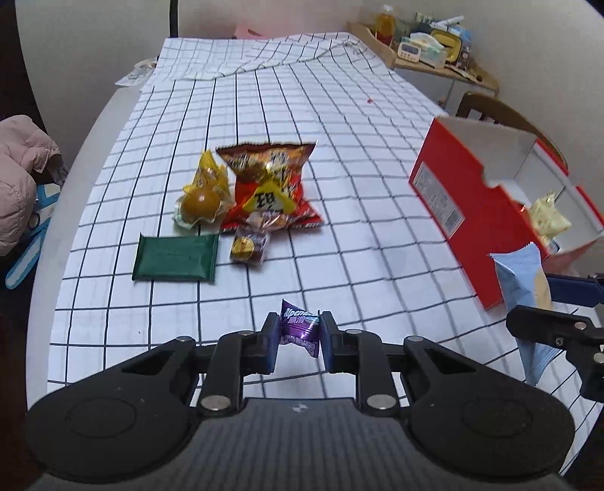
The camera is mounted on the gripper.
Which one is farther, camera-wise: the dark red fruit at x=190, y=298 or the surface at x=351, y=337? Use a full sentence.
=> I don't see the dark red fruit anywhere in the frame.
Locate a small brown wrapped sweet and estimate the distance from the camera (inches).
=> x=248, y=247, 9.9in
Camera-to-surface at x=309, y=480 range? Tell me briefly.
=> I'd say 1.5in.
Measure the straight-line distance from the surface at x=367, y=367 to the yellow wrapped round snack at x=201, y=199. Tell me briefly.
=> Just about 9.7in.
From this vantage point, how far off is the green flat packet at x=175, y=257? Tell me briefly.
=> 10.0in or so.
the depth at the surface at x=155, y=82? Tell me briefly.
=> Approximately 20.8in.
